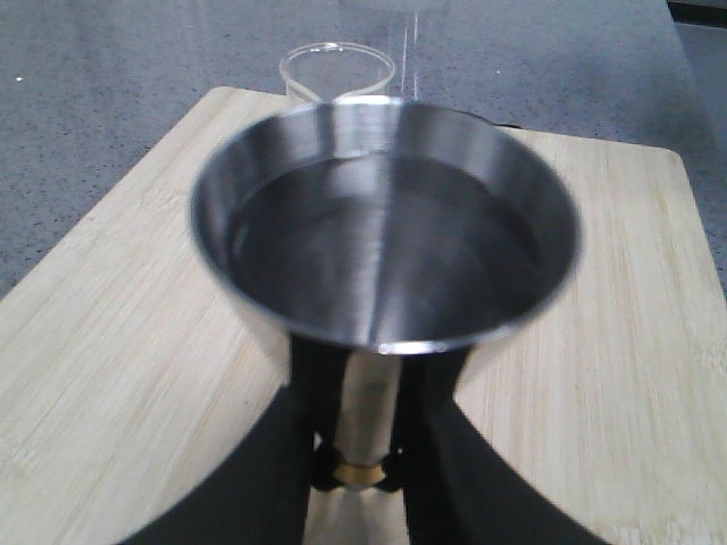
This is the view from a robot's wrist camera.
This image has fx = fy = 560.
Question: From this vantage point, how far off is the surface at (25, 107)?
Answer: Approx. 35.9 cm

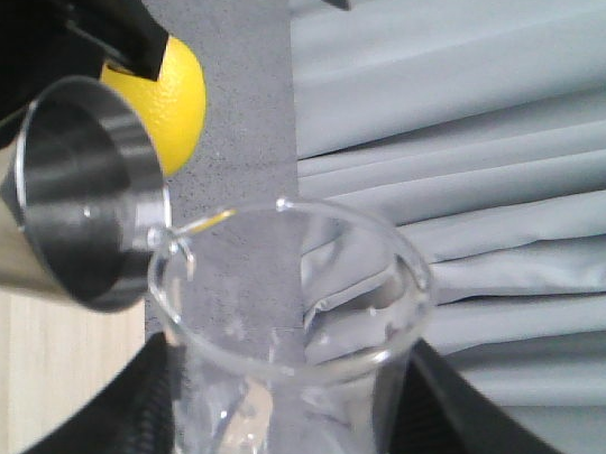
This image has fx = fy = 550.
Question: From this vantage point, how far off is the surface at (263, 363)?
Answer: Approx. 8.4 cm

